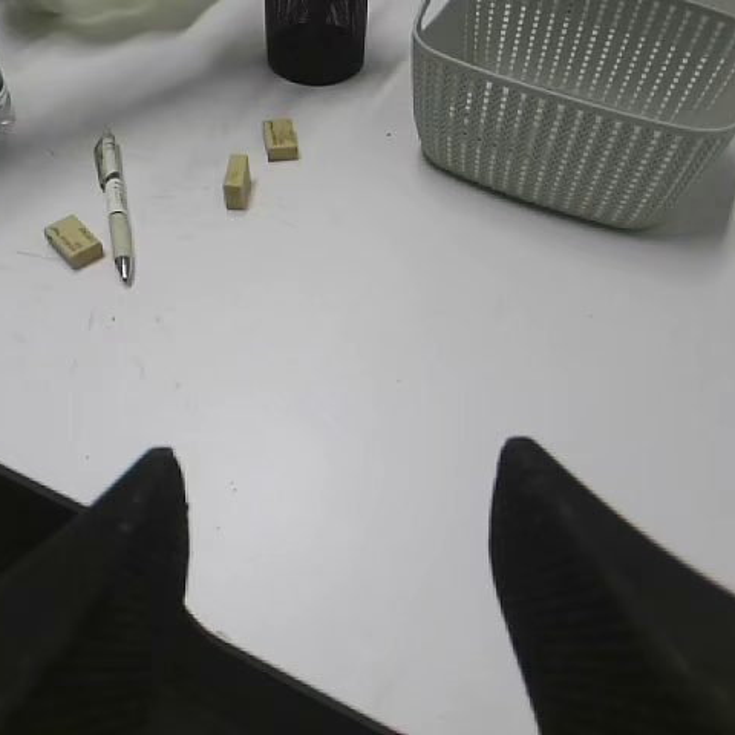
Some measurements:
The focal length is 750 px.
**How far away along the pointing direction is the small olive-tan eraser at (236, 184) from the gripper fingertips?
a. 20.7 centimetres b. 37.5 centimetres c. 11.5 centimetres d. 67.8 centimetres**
b

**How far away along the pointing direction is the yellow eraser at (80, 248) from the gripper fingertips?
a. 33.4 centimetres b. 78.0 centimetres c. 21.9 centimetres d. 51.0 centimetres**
a

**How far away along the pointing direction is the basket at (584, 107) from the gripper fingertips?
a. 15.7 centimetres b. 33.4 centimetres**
b

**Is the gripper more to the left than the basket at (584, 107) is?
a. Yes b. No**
a

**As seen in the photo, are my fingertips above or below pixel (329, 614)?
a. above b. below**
a

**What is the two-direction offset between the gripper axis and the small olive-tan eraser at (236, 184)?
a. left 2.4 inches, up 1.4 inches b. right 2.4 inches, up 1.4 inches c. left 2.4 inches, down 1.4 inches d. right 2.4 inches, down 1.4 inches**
c

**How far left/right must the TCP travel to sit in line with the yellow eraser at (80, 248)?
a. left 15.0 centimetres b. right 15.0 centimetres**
a

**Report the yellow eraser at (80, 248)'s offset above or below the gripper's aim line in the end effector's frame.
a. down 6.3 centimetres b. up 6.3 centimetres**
a

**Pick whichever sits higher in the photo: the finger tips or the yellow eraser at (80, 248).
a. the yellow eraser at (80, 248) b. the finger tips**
a

